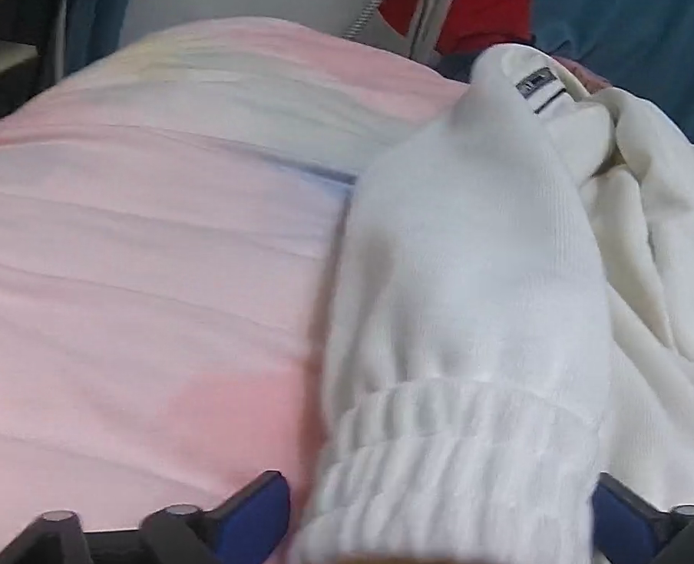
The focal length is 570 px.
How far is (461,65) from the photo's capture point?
1.440 m

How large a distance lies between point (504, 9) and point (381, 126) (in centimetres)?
108.3

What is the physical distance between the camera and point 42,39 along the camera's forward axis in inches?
53.70

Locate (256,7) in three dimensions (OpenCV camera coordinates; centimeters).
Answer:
(-32.6, -90.6, 172.9)

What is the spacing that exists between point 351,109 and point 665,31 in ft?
5.339

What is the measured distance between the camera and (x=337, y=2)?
1697 mm

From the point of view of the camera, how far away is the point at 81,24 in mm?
1698

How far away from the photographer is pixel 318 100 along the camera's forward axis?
0.434 meters

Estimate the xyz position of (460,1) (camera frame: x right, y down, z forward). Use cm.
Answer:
(25.2, -69.9, 128.0)

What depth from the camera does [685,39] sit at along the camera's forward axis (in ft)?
4.959

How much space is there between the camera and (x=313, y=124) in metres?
0.393

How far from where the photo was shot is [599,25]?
1522 mm

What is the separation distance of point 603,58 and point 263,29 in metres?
1.403

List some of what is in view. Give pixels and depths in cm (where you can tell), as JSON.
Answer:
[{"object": "white garment", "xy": [496, 284]}, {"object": "pastel bedspread", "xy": [73, 299]}, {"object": "red garment", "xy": [494, 2], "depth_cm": 127.5}]
